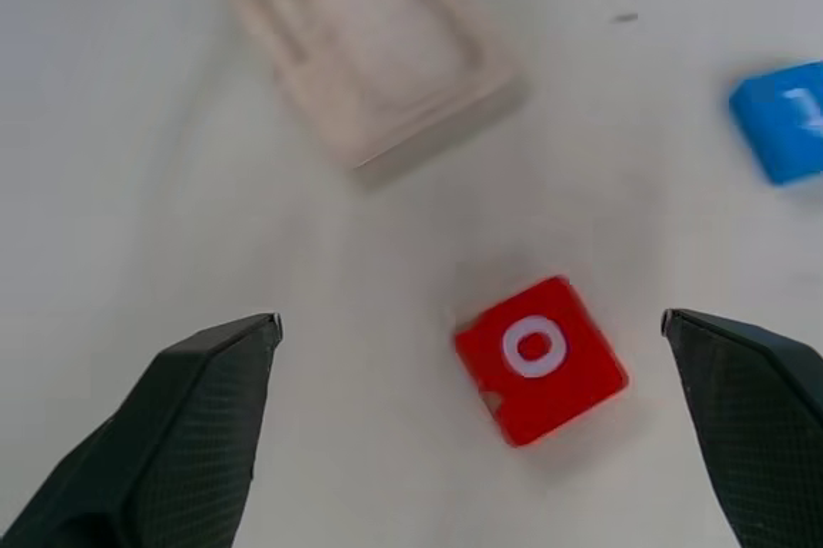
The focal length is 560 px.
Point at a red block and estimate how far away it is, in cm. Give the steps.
Location: (538, 362)
Endpoints: (506, 301), (572, 417)
Span in pixels = sqrt((572 - 506)^2 + (417 - 301)^2) = 133 px
Actual span ≈ 3.4 cm
Distance from the camera = focal length * actual span / span in pixels = 560 * 3.4 / 133 = 14.3 cm
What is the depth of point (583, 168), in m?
0.18
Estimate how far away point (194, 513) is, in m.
0.07
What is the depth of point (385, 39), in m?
0.18
